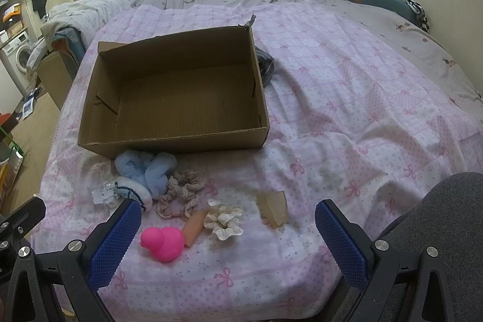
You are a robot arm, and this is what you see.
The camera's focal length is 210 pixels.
- Is it the empty open cardboard box or the pink rubber duck that's farther from the camera?
A) the pink rubber duck
B) the empty open cardboard box
- B
- How far is the label from me, looking through this camera?
A) 0.468 m
B) 0.172 m
C) 0.773 m
D) 0.284 m
- D
- Does the blue fluffy slipper or the cream scrunchie sit farther from the camera?
A) the cream scrunchie
B) the blue fluffy slipper
- B
- open gripper how much for the cream scrunchie?
A) 0.042 m
B) 0.091 m
C) 0.195 m
- A
